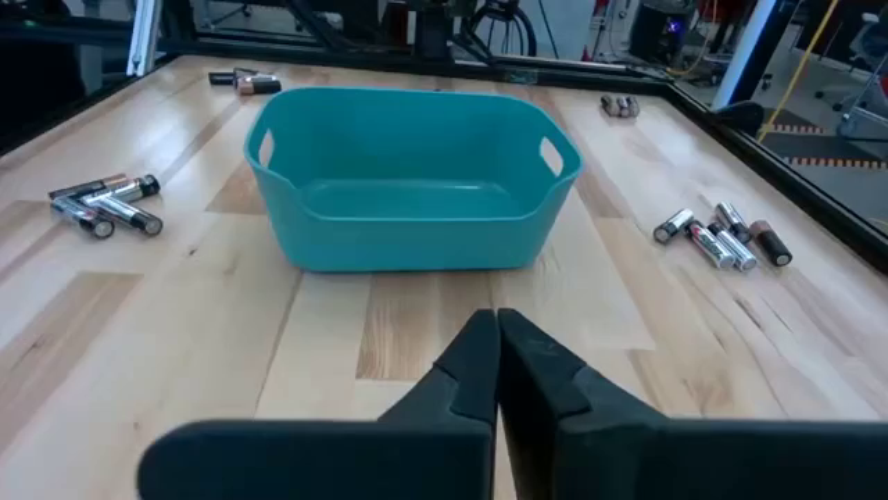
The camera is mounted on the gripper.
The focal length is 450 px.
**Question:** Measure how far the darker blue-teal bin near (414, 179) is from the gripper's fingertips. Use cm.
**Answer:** 30.7 cm

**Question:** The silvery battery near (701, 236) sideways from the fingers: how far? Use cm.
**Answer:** right: 19.3 cm

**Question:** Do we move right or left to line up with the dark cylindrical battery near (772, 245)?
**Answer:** right

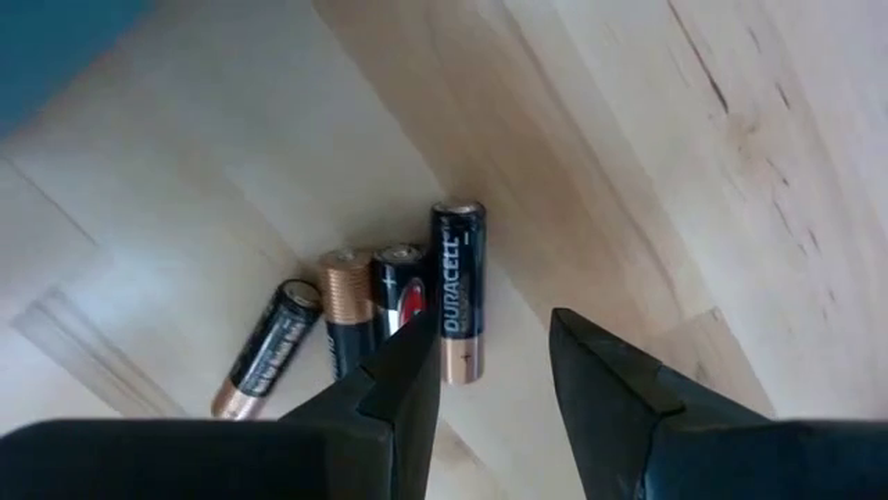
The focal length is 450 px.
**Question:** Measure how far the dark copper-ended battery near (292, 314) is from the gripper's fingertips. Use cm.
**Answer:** 5.1 cm

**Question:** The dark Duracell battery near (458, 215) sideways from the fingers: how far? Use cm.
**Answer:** left: 0.8 cm

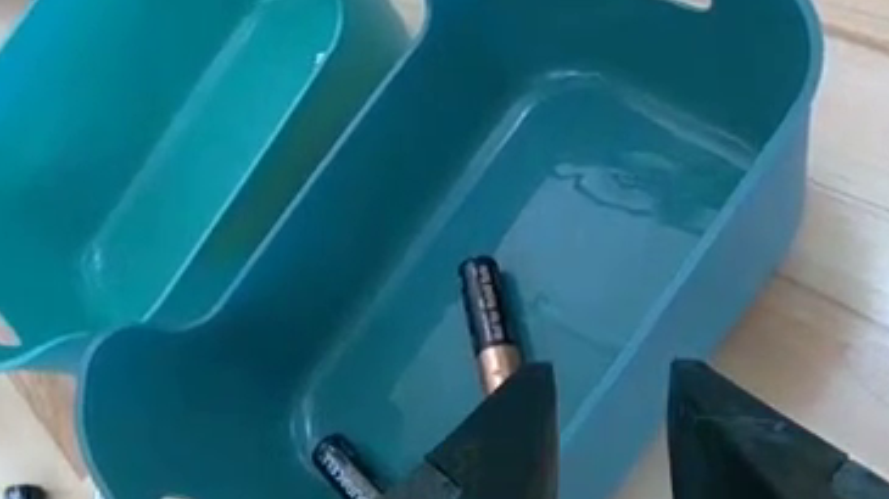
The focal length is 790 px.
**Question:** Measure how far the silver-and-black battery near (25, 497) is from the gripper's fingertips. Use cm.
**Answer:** 31.9 cm

